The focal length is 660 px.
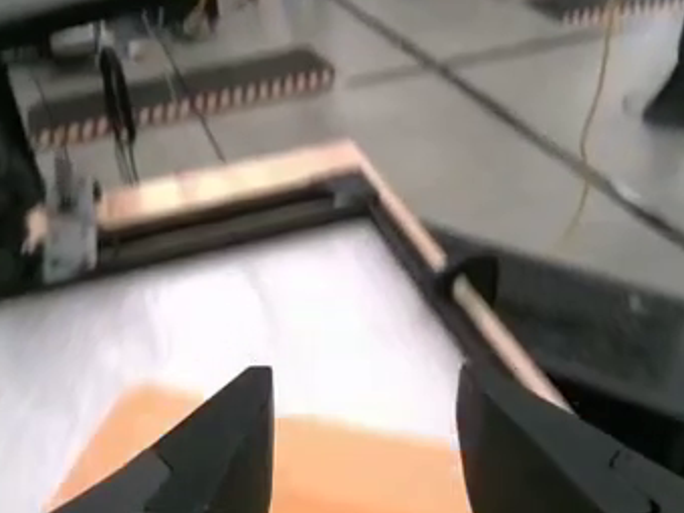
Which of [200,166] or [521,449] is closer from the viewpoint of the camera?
[521,449]

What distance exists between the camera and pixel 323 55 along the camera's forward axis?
10.948ft

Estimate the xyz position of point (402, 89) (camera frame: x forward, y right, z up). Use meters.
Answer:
(2.992, 0.263, 0.740)

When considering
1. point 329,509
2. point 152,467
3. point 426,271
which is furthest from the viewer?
point 426,271

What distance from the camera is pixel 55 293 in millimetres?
620

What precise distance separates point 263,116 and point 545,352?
2.131 m

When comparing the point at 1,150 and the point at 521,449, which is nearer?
the point at 521,449

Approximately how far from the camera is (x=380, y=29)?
11.892 ft

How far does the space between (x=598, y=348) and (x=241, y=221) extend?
53.2 cm

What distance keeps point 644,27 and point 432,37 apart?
1.054m

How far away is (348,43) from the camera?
11.406 ft

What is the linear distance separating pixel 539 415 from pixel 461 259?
50.1cm

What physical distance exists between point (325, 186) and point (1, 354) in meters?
0.365

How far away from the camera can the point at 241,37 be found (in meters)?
3.586

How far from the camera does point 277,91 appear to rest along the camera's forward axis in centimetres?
301.8

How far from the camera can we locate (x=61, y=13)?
93.6 cm

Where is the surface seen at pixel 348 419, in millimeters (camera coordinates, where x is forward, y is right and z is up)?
(499, 4, -125)

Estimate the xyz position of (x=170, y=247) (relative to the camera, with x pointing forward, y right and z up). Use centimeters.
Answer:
(65.4, -17.4, 0.9)

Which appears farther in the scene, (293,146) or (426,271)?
(293,146)

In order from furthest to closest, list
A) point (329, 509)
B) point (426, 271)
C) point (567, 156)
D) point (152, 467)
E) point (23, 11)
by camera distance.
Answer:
point (567, 156) → point (23, 11) → point (426, 271) → point (329, 509) → point (152, 467)

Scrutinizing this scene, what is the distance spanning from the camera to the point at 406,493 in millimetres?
427

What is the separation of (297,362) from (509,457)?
47.0 centimetres

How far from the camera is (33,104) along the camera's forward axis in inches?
113.50
